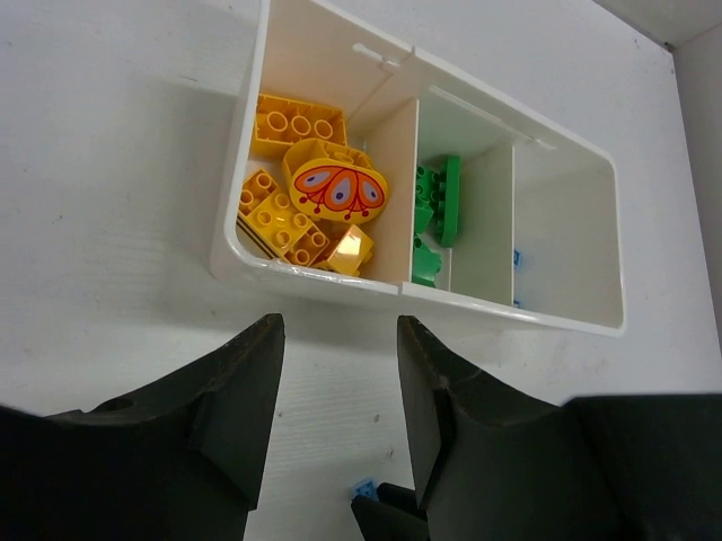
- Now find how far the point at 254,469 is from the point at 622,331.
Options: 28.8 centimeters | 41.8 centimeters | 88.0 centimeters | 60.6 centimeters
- 28.8 centimeters
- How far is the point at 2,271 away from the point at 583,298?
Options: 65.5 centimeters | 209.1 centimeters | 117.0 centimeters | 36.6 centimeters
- 36.6 centimeters
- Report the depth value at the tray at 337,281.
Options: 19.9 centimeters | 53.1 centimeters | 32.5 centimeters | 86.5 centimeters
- 19.9 centimeters
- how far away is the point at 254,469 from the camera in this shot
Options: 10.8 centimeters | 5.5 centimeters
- 10.8 centimeters
